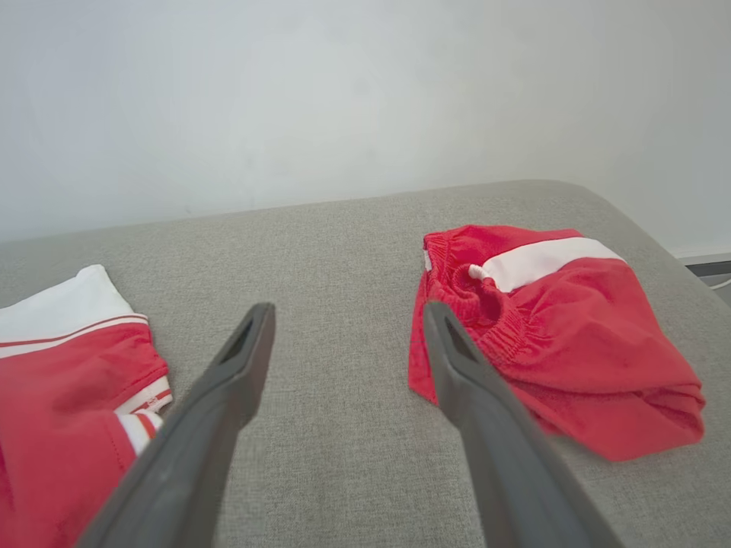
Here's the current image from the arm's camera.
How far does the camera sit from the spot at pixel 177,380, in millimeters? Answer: about 241 mm
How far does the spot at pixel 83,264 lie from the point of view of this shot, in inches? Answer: about 14.0 in
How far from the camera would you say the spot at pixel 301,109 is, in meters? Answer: about 0.496 m
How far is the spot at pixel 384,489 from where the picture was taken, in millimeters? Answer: about 192 mm
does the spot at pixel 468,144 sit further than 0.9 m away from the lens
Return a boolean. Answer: false
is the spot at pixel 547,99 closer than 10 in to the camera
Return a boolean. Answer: false
